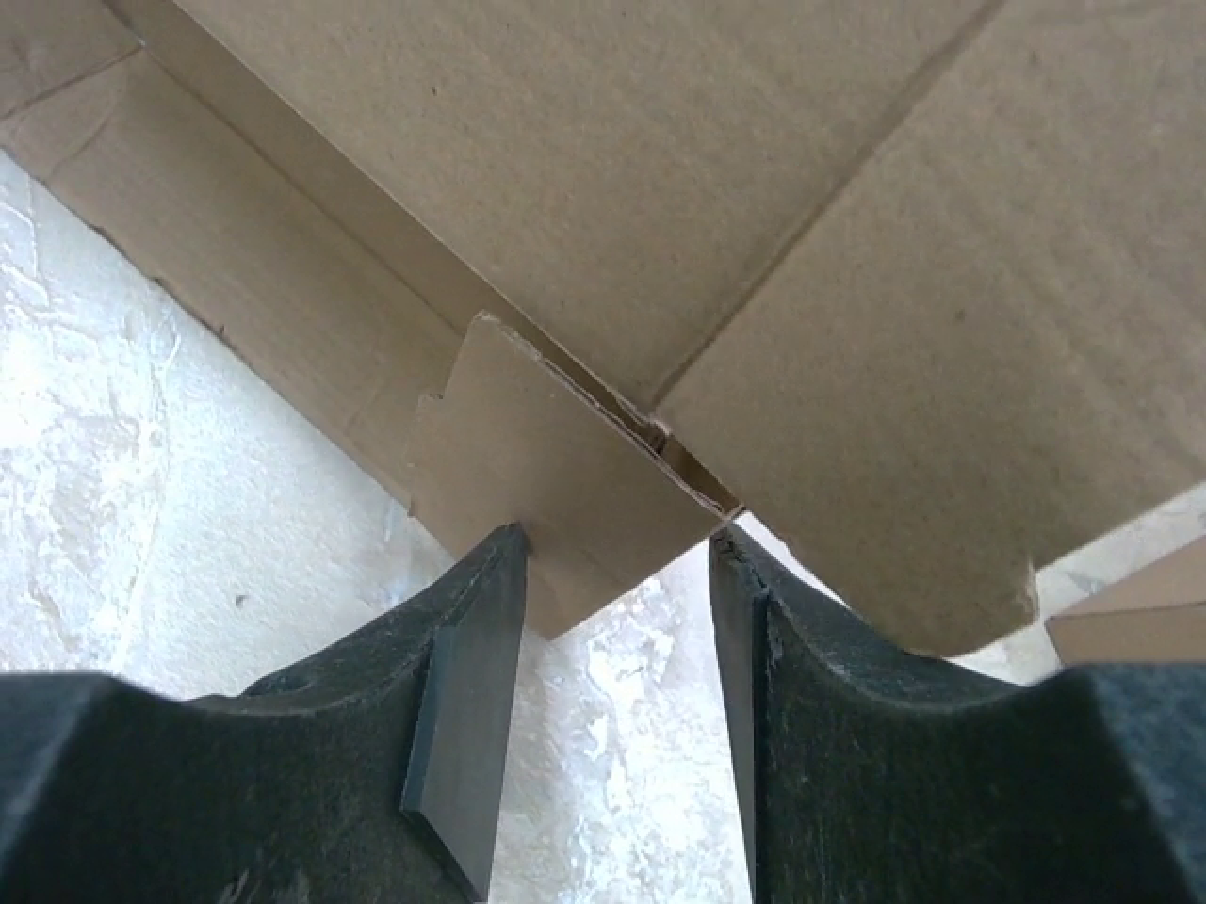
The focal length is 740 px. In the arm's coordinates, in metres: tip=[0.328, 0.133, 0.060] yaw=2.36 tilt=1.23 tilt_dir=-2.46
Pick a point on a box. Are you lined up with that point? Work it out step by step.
Box: pixel (852, 264)
Going straight down, the gripper lands at: (610, 540)
Gap right in the image ≈ -0.004 m
Gap up in the image ≈ 0.007 m
Image right, in the arm's axes = (cos(yaw), sin(yaw)) = (cos(2.36), sin(2.36)) = (-0.710, 0.704)
Image up, in the arm's axes = (-sin(yaw), cos(yaw)) = (-0.704, -0.710)
Move = gap right * image right + gap up * image up = -0.004 * (-0.710, 0.704) + 0.007 * (-0.704, -0.710) = (-0.002, -0.008) m
Target = tip + move = (0.328, 0.133) + (-0.002, -0.008) = (0.326, 0.125) m
Distance to move = sqrt((-0.002)^2 + (-0.008)^2) = 0.008 m
Lined up (within 0.02 m)? 0.008 < 0.02, so yes
